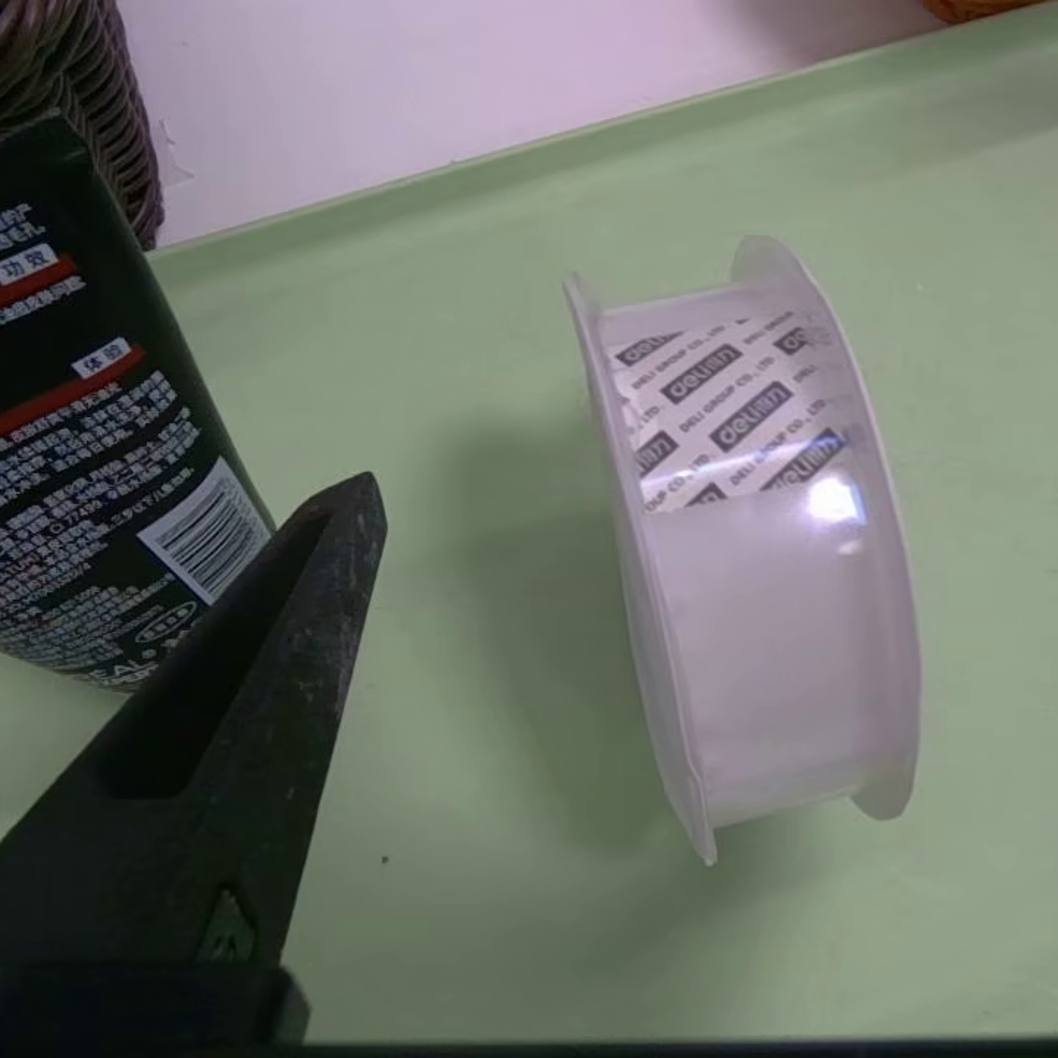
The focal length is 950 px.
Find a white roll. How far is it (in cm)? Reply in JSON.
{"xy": [754, 575], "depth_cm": 12.7}
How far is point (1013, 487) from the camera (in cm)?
23.7
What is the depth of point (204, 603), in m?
0.18
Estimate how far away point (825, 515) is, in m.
0.13
